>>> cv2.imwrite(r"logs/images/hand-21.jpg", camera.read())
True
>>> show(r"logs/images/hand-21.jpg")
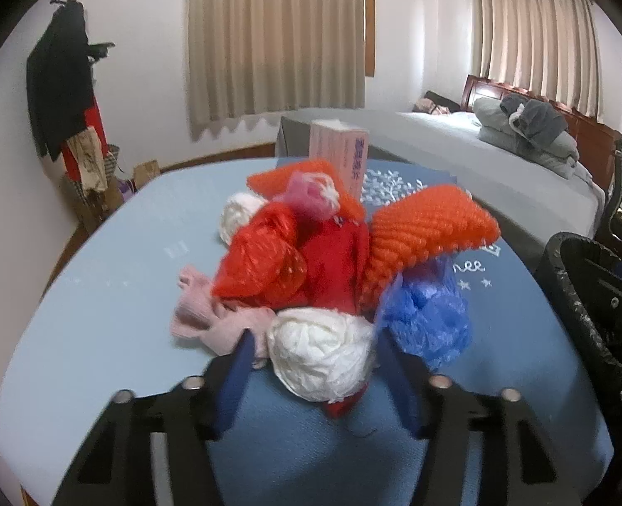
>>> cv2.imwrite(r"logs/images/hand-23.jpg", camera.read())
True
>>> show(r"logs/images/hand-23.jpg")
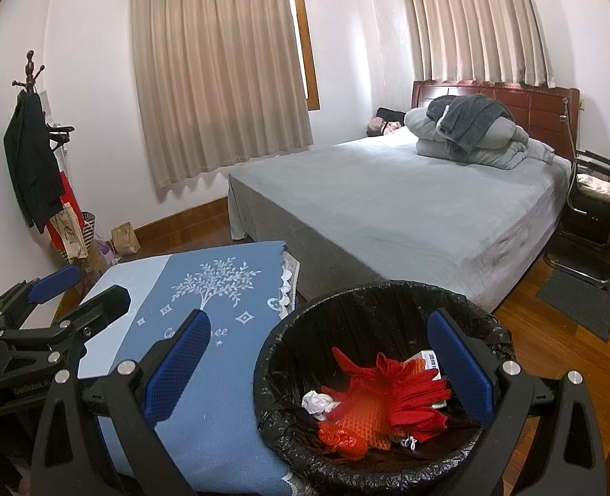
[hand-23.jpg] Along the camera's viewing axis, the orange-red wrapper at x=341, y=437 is 31.5 cm out.
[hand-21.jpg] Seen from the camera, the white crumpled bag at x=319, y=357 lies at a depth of 10.5 cm.
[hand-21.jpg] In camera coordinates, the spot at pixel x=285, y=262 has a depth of 14.8 cm.
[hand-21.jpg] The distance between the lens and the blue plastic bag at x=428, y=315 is 12.5 cm.
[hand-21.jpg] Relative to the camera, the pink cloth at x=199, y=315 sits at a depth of 13.4 cm.
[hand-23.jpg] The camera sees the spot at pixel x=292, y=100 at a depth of 221.9 cm.
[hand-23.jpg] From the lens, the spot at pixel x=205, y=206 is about 230.2 cm away.
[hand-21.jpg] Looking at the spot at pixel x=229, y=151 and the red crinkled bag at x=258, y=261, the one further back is the spot at pixel x=229, y=151.
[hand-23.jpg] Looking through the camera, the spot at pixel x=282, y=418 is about 25.1 cm away.
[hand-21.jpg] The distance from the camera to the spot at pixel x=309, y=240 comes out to 16.5 cm.
